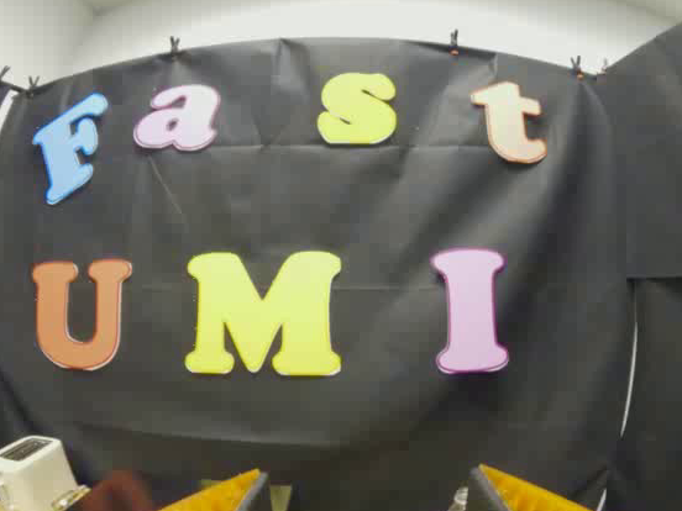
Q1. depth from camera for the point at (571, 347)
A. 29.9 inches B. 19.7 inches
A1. A

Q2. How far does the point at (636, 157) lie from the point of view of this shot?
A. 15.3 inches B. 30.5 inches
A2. B

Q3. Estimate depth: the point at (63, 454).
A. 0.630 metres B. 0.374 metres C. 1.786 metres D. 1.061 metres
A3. A

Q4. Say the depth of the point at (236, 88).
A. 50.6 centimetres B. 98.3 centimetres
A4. B

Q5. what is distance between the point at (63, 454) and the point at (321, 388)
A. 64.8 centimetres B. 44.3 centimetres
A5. A

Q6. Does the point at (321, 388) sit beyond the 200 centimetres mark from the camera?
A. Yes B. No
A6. B

